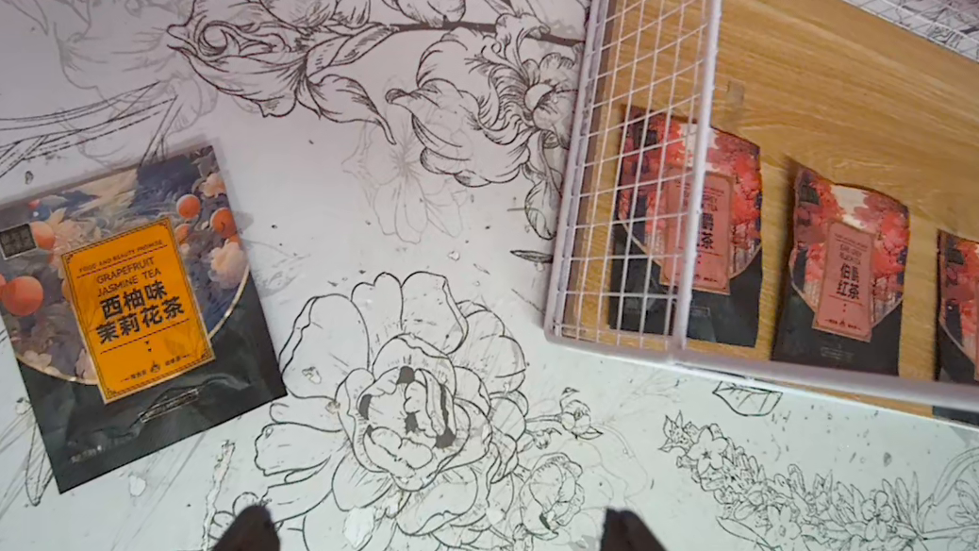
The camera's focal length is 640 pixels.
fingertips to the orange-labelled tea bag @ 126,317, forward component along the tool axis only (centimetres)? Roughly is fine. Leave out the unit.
11

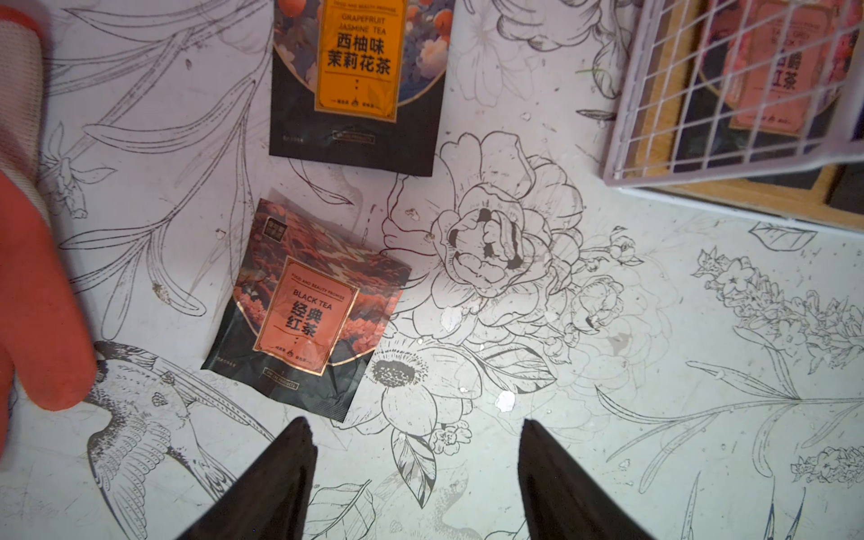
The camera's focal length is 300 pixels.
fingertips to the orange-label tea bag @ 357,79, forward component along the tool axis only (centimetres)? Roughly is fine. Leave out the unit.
9

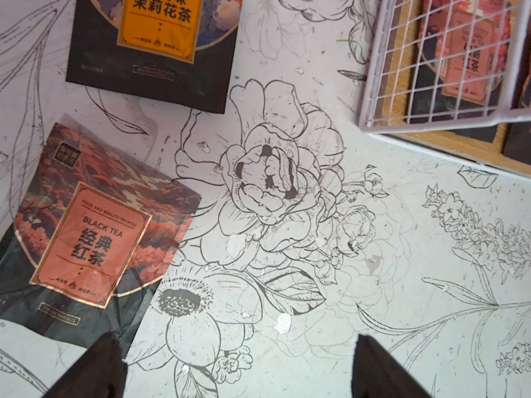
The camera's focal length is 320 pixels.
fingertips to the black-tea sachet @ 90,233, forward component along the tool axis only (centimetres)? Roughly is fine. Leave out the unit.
6

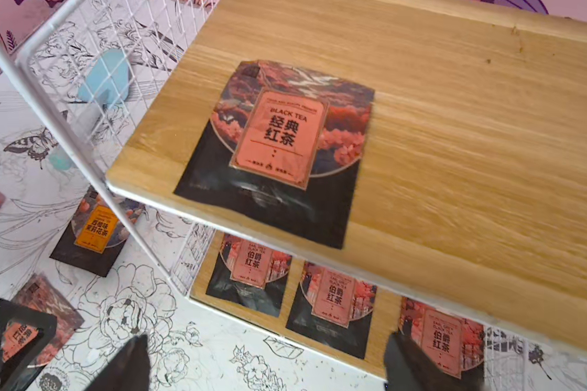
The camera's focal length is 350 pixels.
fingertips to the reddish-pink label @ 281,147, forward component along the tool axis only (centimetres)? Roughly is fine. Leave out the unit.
10

